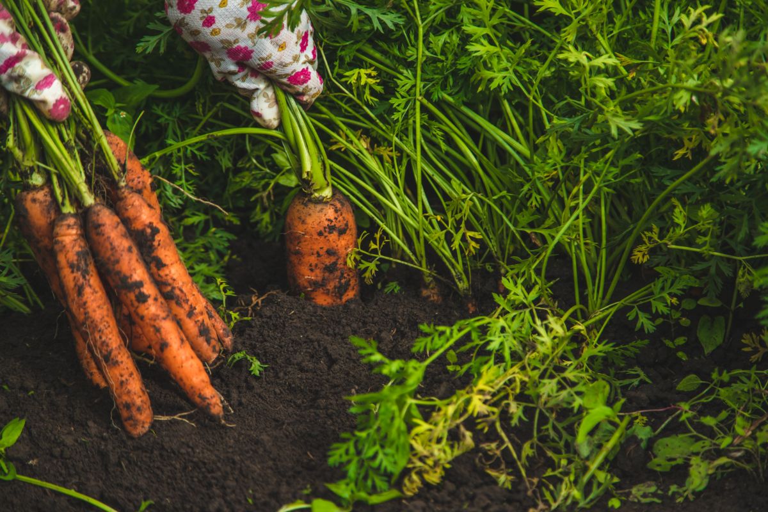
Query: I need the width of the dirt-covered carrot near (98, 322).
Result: 2.5 centimeters
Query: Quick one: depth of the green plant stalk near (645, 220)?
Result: 78.6 centimeters
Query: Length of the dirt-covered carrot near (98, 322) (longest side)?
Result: 16.5 centimeters
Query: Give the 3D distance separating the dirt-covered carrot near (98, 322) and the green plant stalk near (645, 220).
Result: 39.9 centimeters
